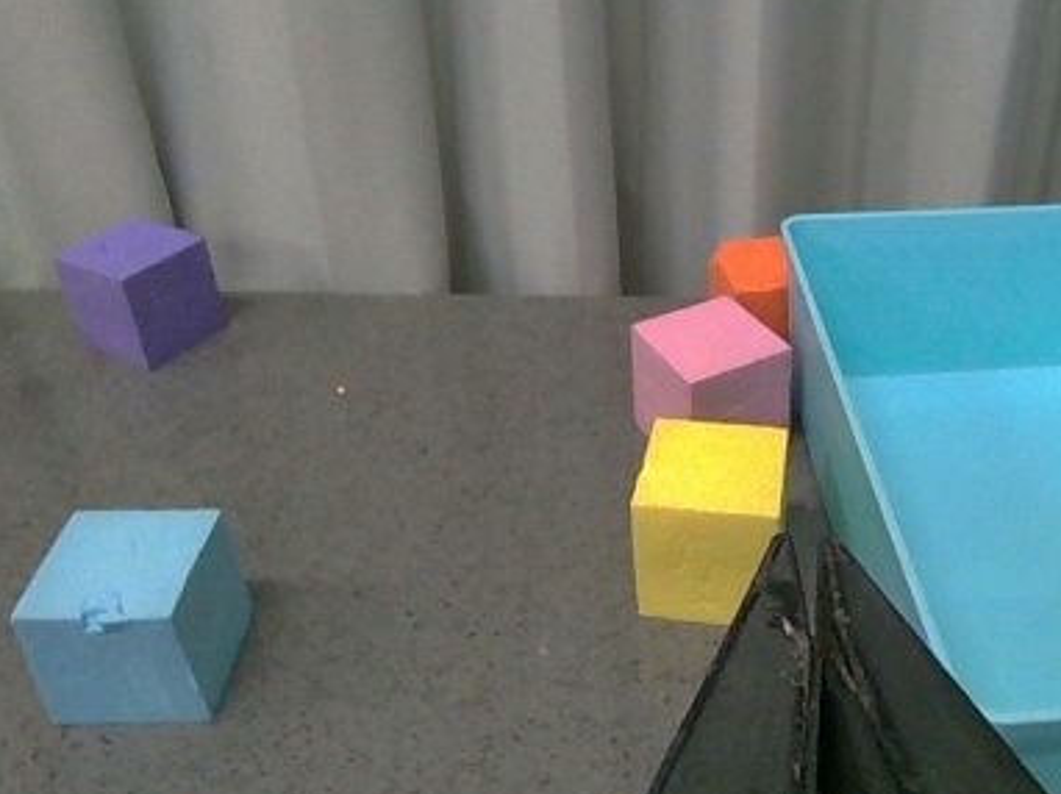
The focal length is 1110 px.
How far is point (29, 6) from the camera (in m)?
0.62
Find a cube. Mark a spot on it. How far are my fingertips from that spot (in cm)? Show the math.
Where the fingertips would meet: at (771, 564), depth ≈ 10.0 cm
Cube: at (131, 620), depth ≈ 39.3 cm
Ahead = object depth − fingertip depth = 39.3 − 10.0 = 29.3 cm
Right of the fingertips ≈ -20.6 cm
Down from the fingertips ≈ 8.7 cm
Distance = √(ahead² + right² + down²) = √(29.3² + (-20.6)² + 8.7²) = 36.9 cm
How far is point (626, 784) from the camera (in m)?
0.40
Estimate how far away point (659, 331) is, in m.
0.56
